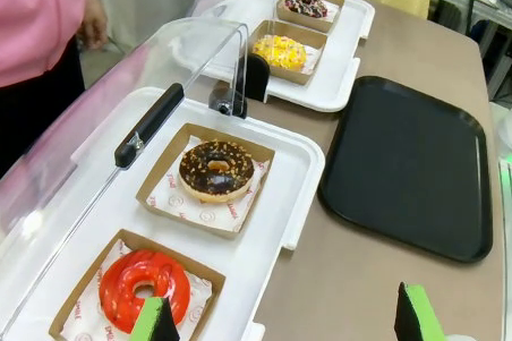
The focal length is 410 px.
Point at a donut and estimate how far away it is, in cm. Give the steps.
Location: (216, 168)
Opposite edges: (179, 171), (253, 171)
Size in the image = 253 − 179 = 74 px
Actual size ≈ 9.2 cm
Distance from the camera = focal length × actual size ÷ size in the image = 410 × 9.2 ÷ 74 = 51.0 cm
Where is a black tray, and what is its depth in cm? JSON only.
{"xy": [406, 173], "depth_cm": 59.2}
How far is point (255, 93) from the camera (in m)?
0.639
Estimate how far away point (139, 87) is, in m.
0.358
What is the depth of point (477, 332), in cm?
43.3
